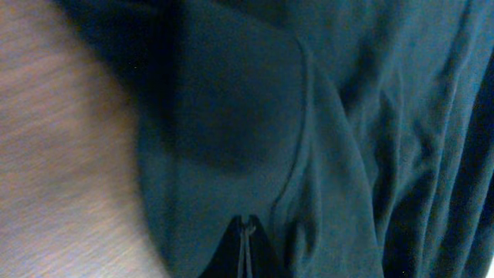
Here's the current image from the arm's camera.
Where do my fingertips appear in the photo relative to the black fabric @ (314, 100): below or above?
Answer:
Below
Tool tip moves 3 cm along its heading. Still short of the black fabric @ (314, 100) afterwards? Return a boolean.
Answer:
True
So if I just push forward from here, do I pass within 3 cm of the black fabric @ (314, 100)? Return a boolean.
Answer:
False
